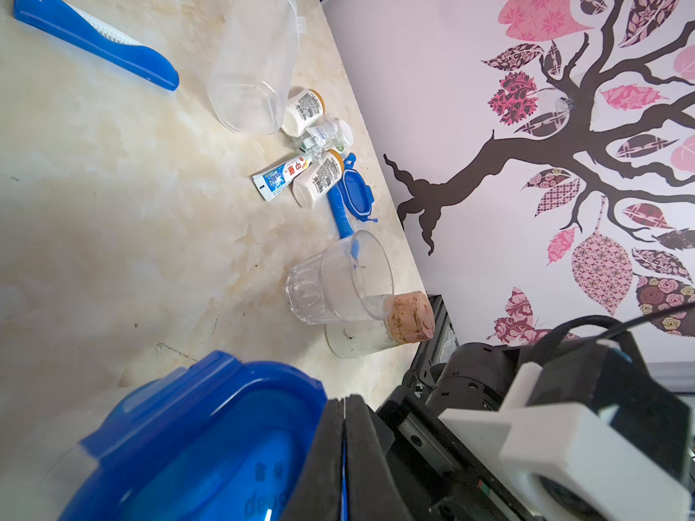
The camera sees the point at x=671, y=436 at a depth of 0.085 m.
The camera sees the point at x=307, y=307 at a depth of 0.298 m.
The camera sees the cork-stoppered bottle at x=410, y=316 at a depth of 0.299 m.
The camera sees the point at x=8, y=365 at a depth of 0.140 m.
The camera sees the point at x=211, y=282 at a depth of 0.240 m.
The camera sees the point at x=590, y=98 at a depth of 0.526 m.
